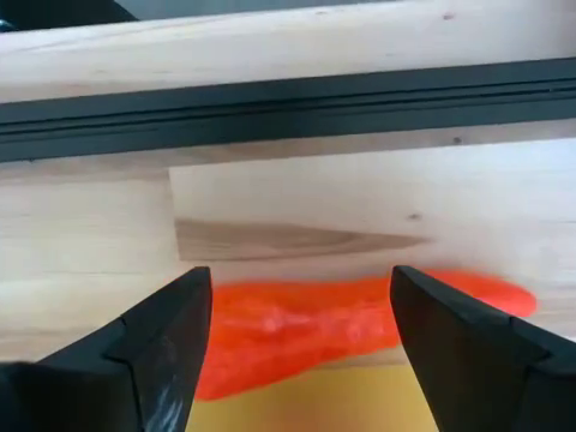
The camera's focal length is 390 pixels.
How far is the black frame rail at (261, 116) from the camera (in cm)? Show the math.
Actual size ~ 2.0 cm
Edges: (259, 81), (263, 139)
Apparent size = sqrt((263 - 259)**2 + (139 - 81)**2) = 58 px
Distance from the camera = focal length * actual size / apparent size = 390 * 2.0 / 58 = 13.4 cm
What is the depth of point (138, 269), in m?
0.165
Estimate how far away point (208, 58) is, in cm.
14.1
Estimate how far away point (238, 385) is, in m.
0.159
